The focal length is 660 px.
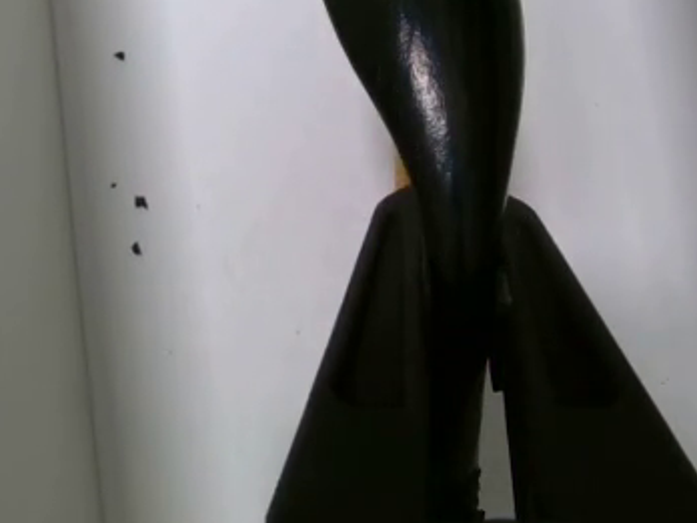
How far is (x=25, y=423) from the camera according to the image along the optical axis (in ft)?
0.557

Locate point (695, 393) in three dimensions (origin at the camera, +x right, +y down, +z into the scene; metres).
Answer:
(0.096, 0.037, 0.174)

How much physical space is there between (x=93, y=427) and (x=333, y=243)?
0.088 metres

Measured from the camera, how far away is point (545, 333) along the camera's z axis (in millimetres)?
86

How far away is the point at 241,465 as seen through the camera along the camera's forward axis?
18.4 centimetres

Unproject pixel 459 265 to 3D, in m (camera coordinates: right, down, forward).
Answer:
(0.017, 0.001, 0.097)

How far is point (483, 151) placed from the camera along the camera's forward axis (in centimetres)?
9.7

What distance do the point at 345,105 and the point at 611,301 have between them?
9.3 cm

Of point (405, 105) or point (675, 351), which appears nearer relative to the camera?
point (405, 105)

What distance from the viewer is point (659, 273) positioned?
0.177 m

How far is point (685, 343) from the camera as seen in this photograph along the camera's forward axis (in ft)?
0.574

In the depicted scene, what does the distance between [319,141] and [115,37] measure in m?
0.071

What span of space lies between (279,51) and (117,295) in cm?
8.5

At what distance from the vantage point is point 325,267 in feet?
0.598

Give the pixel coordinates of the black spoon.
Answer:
[417,49]

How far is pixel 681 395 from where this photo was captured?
174 mm

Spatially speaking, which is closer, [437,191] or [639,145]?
[437,191]
